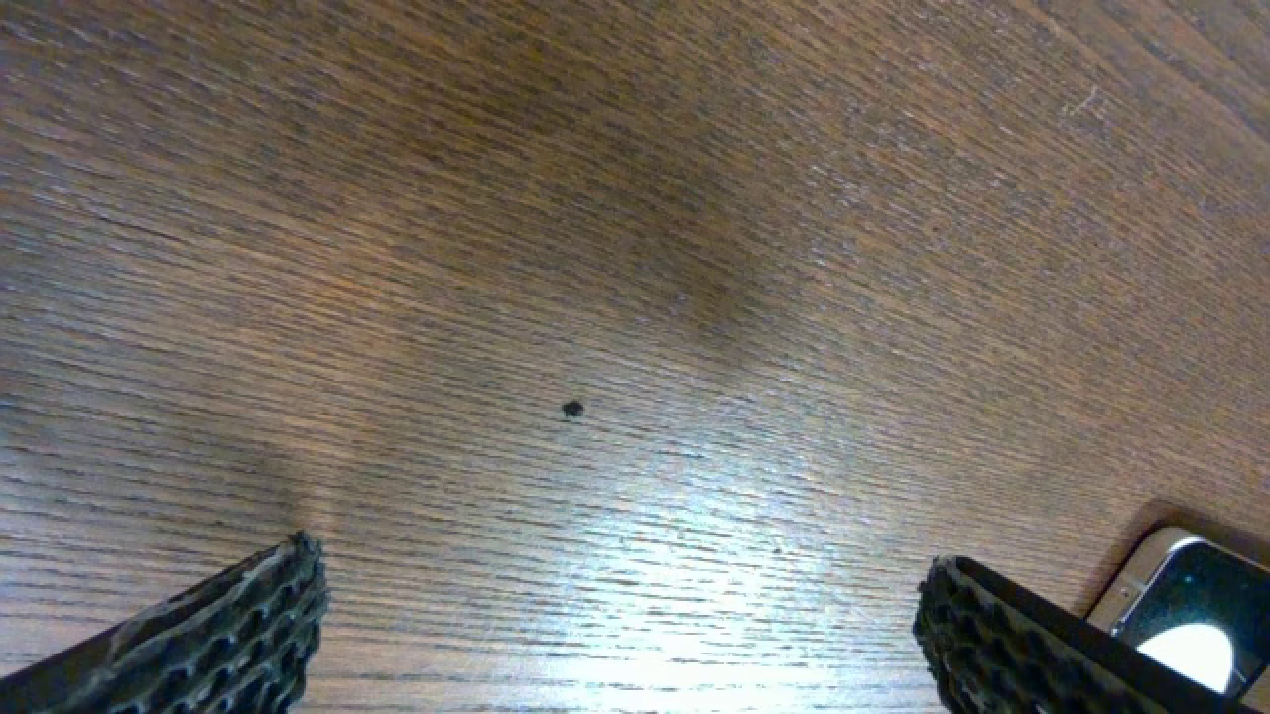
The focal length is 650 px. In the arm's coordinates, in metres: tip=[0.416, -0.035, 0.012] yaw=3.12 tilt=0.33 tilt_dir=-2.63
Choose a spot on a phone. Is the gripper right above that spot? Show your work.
Phone: at (1183, 605)
Spot straight below the gripper: (595, 510)
Gap right in the image ≈ 0.156 m
Gap up in the image ≈ -0.049 m
Image right, in the arm's axes = (cos(yaw), sin(yaw)) = (cos(3.12), sin(3.12)) = (-1.000, 0.022)
Image up, in the arm's axes = (-sin(yaw), cos(yaw)) = (-0.022, -1.000)
Move = gap right · image right + gap up · image up = 0.156 · (-1.000, 0.022) + (-0.049) · (-0.022, -1.000) = (-0.155, 0.052) m
Goal = tip + move = (0.416, -0.035) + (-0.155, 0.052) = (0.261, 0.017) m
Length of the move = √((-0.155)² + 0.052²) = 0.163 m
Lined up (within 0.02 m)? 0.163 ≥ 0.02, so no
